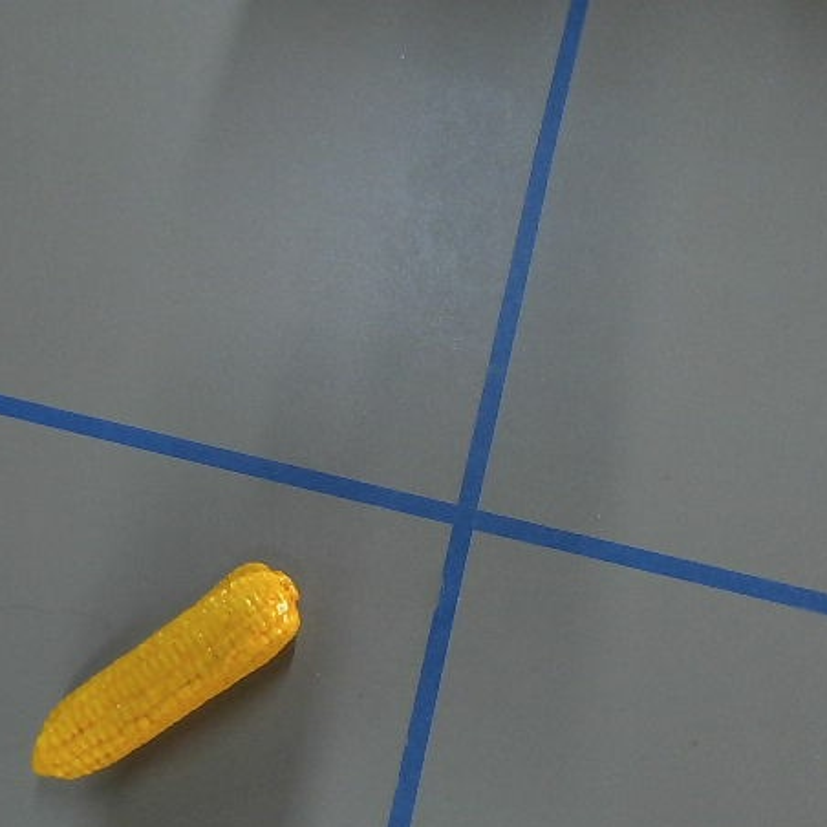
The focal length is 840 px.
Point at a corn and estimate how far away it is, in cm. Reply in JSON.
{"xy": [246, 621], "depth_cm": 36.5}
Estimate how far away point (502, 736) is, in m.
0.39
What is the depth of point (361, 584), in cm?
41.0
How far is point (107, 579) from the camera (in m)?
0.41
